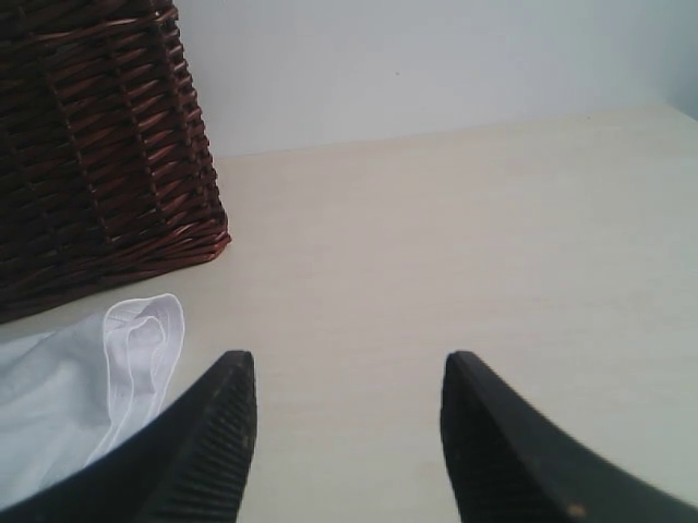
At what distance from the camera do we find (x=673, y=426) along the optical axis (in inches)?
11.90

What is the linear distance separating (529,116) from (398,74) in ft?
0.565

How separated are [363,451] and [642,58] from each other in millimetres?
564

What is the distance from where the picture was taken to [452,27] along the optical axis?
0.597 m

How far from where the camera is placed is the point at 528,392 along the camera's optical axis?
0.331 metres

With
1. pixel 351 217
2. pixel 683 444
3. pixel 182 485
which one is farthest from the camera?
pixel 351 217

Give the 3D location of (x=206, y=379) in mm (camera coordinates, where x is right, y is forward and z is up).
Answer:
(-26, 100, -26)

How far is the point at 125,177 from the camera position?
0.426 meters

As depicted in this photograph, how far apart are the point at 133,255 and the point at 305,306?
0.522 ft

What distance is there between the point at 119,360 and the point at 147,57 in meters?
0.216

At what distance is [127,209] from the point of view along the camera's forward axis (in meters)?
0.439

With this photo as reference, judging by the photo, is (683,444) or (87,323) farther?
(87,323)

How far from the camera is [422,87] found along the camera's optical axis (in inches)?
25.01

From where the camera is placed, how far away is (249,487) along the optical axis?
29.8 centimetres

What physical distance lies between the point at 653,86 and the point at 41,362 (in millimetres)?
686

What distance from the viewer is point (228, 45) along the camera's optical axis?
59.7 cm

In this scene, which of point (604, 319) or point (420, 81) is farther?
point (420, 81)

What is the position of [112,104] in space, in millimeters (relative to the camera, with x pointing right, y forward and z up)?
(-171, 395, 99)

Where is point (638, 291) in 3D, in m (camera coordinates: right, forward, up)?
(0.213, 0.396, -0.038)

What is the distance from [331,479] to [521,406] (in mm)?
232

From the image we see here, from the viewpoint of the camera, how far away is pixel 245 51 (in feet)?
1.976

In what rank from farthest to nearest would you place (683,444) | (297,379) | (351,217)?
(351,217) > (297,379) > (683,444)

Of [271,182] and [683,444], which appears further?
[271,182]
